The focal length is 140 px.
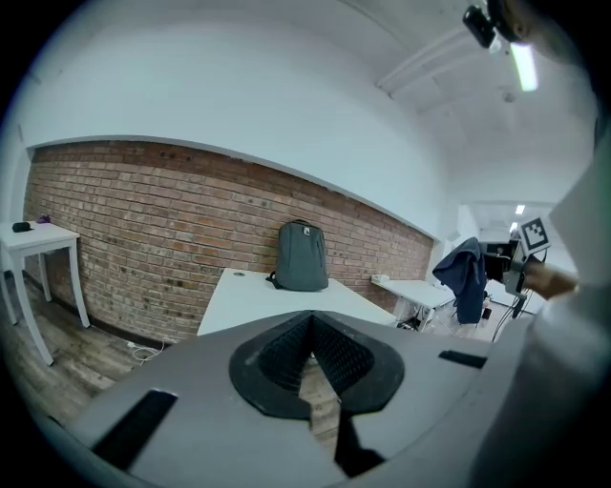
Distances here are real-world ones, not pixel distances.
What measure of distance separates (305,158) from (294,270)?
2.116 ft

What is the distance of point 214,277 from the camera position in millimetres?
791

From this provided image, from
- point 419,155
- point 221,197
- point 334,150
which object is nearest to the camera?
point 221,197

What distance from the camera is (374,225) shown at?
1.250 m

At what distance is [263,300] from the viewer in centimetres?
55.0

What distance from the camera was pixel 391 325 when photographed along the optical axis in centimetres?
55.5

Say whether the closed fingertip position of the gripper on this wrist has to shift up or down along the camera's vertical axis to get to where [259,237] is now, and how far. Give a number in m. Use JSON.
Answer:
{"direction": "up", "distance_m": 0.080}

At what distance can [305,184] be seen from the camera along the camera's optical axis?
3.124 ft

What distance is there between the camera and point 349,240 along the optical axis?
3.794 feet

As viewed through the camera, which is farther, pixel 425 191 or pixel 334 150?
pixel 425 191

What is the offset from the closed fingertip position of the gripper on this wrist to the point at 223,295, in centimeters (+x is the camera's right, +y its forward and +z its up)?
(-33.6, 39.1, -16.1)

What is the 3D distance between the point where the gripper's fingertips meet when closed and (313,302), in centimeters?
57.2

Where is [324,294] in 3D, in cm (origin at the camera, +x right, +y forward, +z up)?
(9.4, 75.9, -28.8)

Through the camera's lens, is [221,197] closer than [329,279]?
Yes

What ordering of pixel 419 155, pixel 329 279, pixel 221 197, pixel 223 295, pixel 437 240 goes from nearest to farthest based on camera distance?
pixel 223 295
pixel 221 197
pixel 329 279
pixel 419 155
pixel 437 240

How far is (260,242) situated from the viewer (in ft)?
2.897

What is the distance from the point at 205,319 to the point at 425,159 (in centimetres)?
232.3

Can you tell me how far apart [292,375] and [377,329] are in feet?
0.217

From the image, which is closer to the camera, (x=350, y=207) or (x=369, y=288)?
(x=350, y=207)

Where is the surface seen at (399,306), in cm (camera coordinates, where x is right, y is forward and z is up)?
(80.4, 105.9, -56.3)

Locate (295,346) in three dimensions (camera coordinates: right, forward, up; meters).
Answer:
(-0.008, 0.083, -0.070)

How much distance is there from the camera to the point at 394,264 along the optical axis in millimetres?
1447

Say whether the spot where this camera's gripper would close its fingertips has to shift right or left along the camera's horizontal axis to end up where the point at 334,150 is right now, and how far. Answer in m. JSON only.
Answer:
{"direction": "right", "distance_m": 0.173}

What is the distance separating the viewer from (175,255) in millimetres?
683

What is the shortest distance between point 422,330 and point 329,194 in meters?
2.098

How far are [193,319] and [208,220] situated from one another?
68.2 cm

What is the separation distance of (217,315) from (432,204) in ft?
7.504
